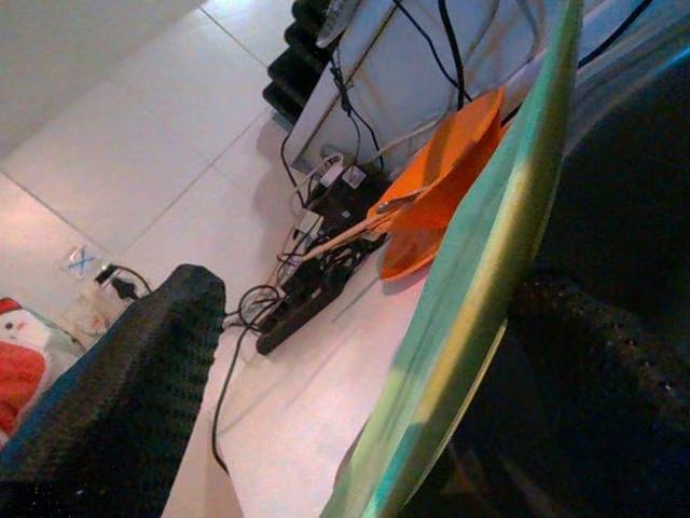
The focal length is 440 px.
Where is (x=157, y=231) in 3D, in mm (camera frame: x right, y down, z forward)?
(-381, -41, 873)

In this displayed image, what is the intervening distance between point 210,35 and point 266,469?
930mm

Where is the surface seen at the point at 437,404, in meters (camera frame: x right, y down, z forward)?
(0.018, 0.030, 0.086)

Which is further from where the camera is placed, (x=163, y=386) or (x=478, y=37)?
(x=478, y=37)

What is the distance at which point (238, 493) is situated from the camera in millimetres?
433

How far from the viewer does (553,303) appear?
0.258 ft

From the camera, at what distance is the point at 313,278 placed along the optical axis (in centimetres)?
70.2

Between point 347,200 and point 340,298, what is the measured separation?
0.732 ft

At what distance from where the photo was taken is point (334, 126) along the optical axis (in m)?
0.815

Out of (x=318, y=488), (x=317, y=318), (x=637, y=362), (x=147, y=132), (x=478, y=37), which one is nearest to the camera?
(x=637, y=362)

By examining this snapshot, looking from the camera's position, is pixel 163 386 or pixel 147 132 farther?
pixel 147 132

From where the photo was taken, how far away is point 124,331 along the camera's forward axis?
0.230 feet

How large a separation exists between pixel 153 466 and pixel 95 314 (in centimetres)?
85.3

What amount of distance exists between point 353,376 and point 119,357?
1.170 ft

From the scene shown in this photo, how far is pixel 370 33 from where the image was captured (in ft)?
1.894

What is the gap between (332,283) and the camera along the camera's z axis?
679mm

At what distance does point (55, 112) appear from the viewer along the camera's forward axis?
0.861 meters

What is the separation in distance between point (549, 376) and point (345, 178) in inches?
29.22

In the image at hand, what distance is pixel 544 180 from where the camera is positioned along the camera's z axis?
3.33 inches

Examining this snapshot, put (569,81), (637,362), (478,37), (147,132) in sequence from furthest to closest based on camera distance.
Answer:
(147,132) > (478,37) > (569,81) > (637,362)

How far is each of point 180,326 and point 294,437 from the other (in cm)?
38.1

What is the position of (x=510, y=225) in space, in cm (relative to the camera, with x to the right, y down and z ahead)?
(3.2, -0.5, 8.4)

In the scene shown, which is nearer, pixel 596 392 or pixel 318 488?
pixel 596 392
